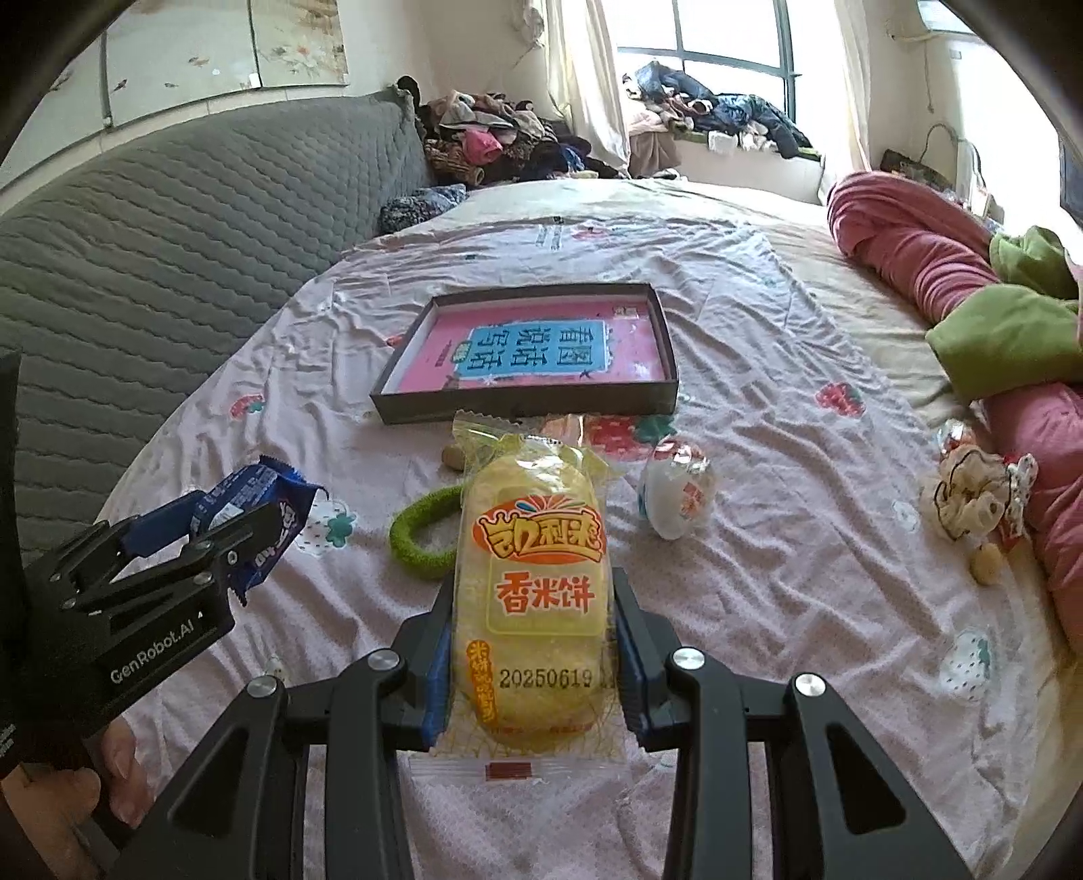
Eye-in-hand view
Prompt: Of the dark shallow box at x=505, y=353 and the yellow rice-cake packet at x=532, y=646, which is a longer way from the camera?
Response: I think the dark shallow box.

